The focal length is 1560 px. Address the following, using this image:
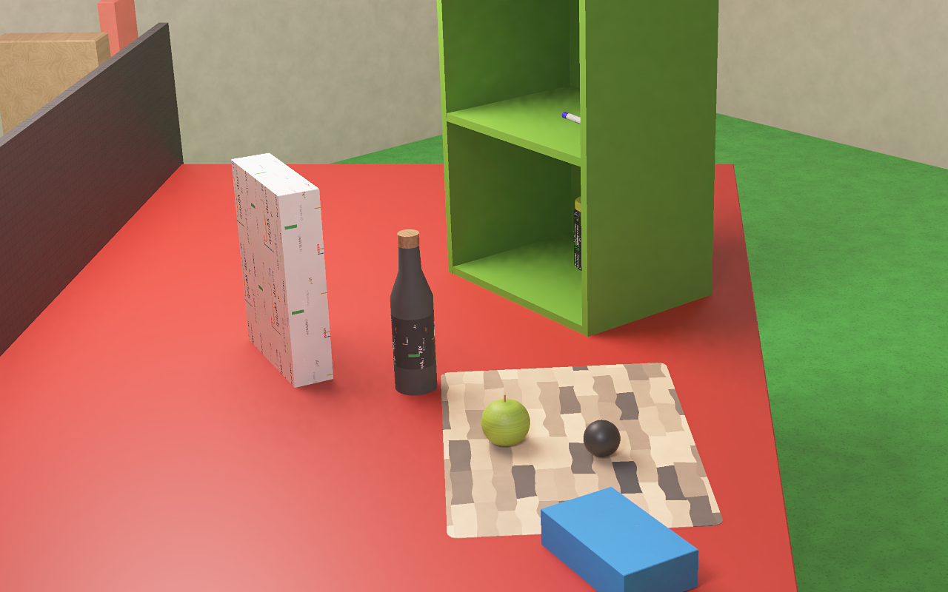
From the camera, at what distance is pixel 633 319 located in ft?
7.896

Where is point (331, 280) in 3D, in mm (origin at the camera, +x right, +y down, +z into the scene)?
(-238, -25, 2612)

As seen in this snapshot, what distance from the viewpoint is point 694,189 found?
2405mm

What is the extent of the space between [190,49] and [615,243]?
3200 millimetres

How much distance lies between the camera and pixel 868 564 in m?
3.080

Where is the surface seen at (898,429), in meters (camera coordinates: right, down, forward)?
(0.981, 0.309, 3.611)

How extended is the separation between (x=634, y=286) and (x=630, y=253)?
0.057 m

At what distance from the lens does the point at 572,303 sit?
244.8 cm

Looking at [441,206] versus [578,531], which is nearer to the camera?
[578,531]

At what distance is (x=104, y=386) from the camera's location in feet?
7.387

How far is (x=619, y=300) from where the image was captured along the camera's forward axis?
2377 millimetres

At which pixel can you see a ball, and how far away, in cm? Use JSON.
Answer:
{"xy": [601, 438], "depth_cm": 197.1}

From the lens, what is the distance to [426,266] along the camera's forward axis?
2.662m

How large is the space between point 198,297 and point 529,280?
542mm

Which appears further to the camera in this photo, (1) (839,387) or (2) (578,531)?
(1) (839,387)

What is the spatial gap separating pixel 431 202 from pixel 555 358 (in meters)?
0.767

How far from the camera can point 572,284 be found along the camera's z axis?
2524mm

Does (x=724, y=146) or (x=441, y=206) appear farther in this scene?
(x=724, y=146)
